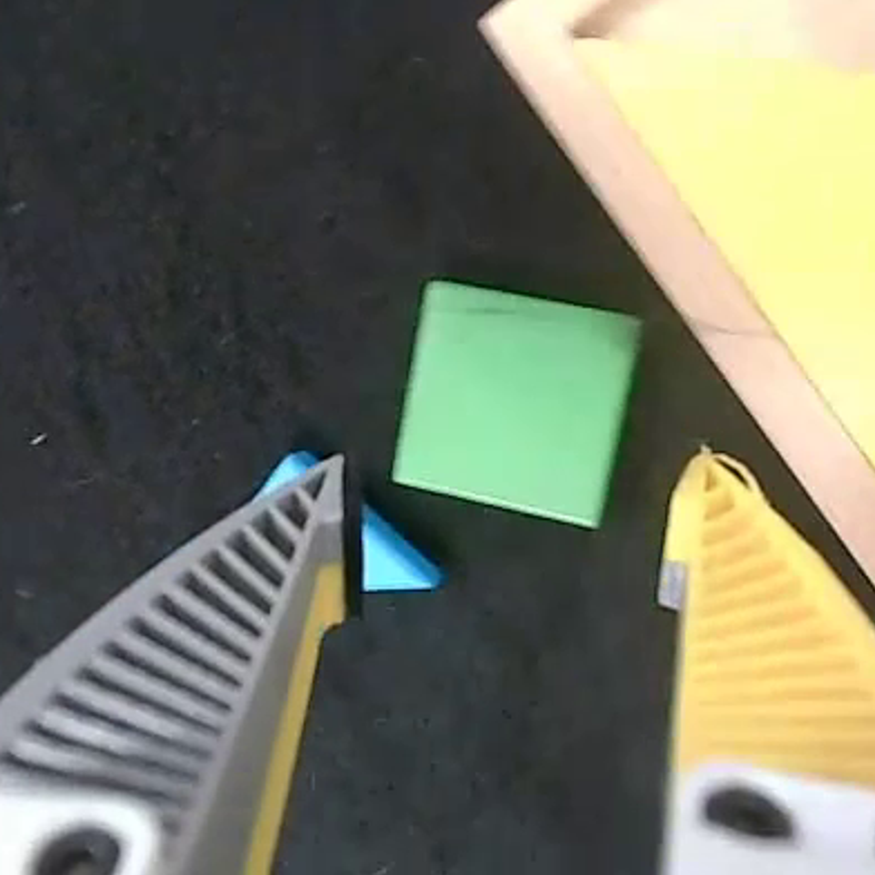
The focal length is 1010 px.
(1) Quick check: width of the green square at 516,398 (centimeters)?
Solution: approximately 3.6cm
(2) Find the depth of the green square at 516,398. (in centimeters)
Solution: approximately 16.6cm
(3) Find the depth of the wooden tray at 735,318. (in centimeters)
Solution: approximately 16.0cm
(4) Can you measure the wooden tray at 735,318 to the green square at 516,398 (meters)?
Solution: approximately 0.037m
